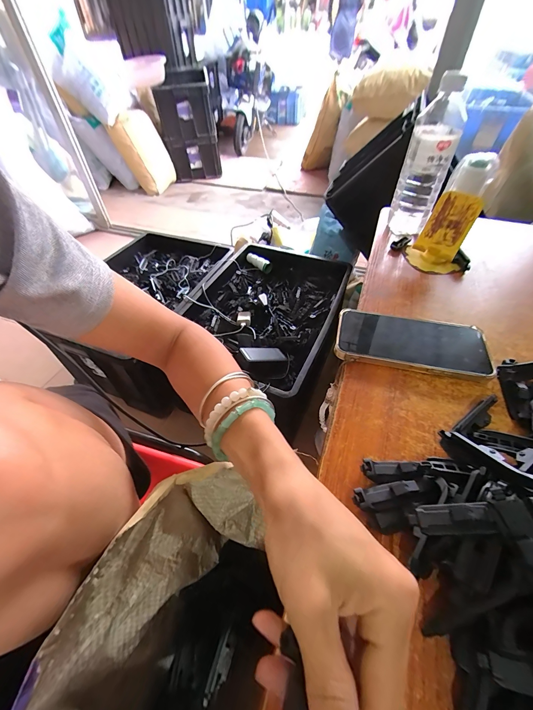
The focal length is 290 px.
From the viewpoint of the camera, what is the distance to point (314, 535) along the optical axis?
13.7 cm

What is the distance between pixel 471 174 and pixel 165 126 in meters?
2.56

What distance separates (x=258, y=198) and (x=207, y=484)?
2.23 m

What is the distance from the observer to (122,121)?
81.55 inches

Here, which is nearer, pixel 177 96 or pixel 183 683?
pixel 183 683

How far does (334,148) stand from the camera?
212.3cm

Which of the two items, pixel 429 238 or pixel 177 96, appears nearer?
pixel 429 238

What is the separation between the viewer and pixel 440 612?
186mm

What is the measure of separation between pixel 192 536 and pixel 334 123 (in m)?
2.70

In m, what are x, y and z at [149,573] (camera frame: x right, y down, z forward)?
(-0.100, 0.188, 0.247)

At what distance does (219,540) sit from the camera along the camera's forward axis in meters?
0.35

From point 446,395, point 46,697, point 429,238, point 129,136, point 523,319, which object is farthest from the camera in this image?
point 129,136

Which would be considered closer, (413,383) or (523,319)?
(413,383)

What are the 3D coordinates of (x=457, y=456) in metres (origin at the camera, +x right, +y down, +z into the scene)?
(0.161, 0.086, 0.243)

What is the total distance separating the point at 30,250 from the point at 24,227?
13 millimetres

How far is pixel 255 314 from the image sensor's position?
898 mm

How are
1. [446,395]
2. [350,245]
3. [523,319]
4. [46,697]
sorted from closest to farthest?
1. [46,697]
2. [446,395]
3. [523,319]
4. [350,245]

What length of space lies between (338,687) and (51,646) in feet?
0.59

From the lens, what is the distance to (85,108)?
6.696 ft

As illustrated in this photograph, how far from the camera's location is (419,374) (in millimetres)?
323

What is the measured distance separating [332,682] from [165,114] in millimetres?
2921

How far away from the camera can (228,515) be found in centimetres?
30.4

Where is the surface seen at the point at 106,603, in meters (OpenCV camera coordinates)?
(-0.118, 0.183, 0.212)
